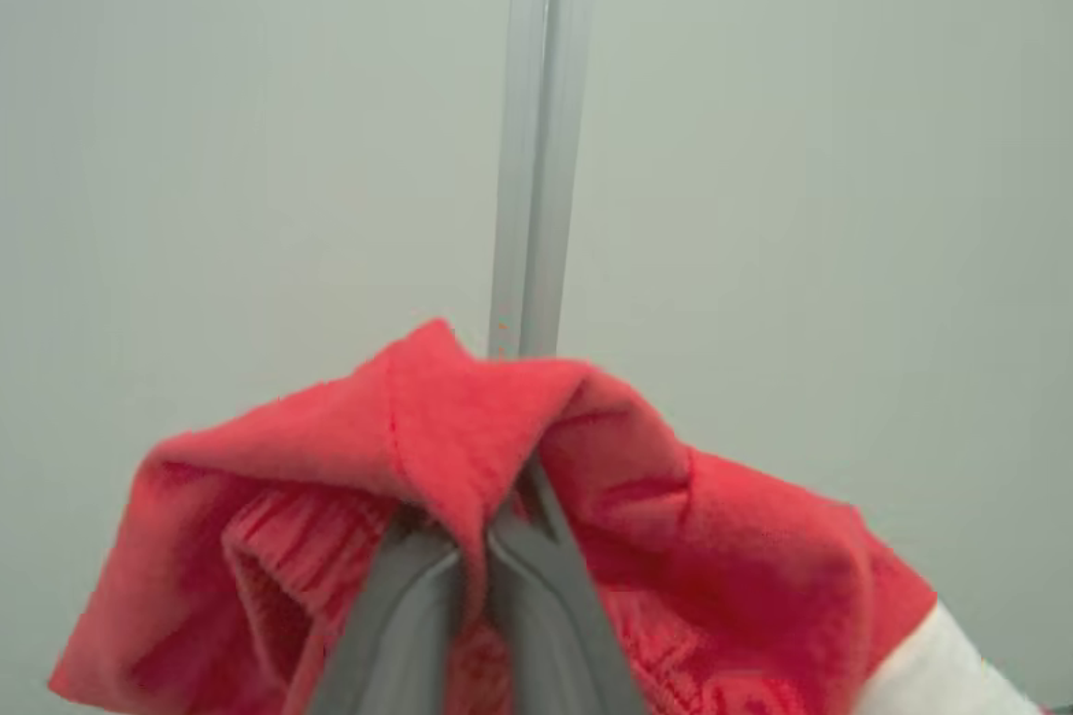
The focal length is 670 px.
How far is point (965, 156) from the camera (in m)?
0.709
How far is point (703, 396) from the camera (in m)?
0.721
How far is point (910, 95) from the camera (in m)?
0.673
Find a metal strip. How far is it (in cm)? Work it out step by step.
Location: (518, 329)
Endpoints: (501, 142), (575, 149)
Span in pixels = sqrt((575 - 501)**2 + (149 - 142)**2) = 74 px
True span ~ 7.0 cm
Distance = focal length * true span / span in pixels = 670 * 7.0 / 74 = 63.4 cm
